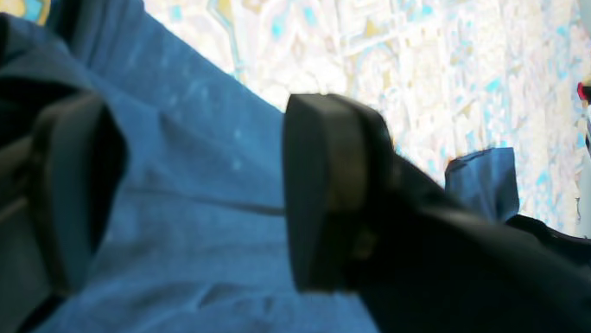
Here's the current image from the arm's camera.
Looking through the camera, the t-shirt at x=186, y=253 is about 18.1 cm away.
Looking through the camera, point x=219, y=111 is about 20.0 cm away.
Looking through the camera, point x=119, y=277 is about 16.0 cm away.
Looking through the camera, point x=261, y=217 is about 21.7 cm away.
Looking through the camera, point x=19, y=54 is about 13.4 cm away.
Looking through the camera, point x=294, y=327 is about 23.7 cm away.
